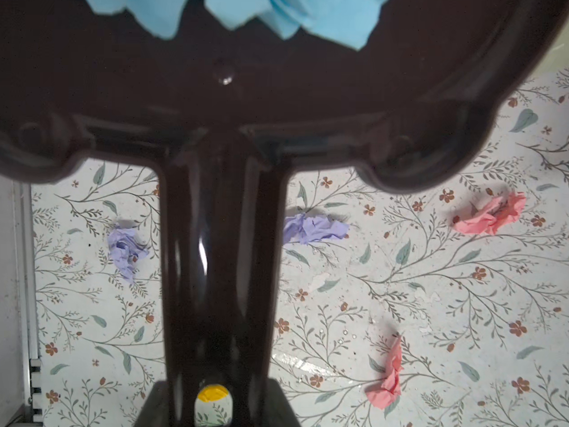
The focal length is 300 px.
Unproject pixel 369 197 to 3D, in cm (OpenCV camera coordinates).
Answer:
(10.2, -1.8, 42.3)

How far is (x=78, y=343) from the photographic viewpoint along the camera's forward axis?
0.369 m

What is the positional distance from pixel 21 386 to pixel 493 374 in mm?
669

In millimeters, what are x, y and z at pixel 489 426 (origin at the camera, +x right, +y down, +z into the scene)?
(240, 242, 425)

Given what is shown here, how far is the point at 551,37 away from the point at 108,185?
1.407 feet

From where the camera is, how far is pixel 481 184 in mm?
438

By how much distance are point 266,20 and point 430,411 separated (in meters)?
0.478

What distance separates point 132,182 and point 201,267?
0.375m

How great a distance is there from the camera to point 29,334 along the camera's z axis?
0.374m

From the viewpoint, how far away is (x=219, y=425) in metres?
0.074

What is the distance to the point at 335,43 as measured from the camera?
7.2 cm

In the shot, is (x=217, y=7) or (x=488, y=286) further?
(x=488, y=286)

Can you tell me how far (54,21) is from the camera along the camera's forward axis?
0.055 meters

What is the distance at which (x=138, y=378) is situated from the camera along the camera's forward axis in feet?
1.237

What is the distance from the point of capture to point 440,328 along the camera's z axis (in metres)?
0.424

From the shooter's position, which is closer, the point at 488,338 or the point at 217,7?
the point at 217,7

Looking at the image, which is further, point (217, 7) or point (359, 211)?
point (359, 211)

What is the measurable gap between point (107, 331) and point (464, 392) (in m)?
0.465

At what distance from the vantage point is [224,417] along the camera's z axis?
0.074 m

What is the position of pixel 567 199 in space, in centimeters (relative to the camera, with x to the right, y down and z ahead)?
(32.4, -1.4, 44.7)

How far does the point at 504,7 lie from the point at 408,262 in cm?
37.1
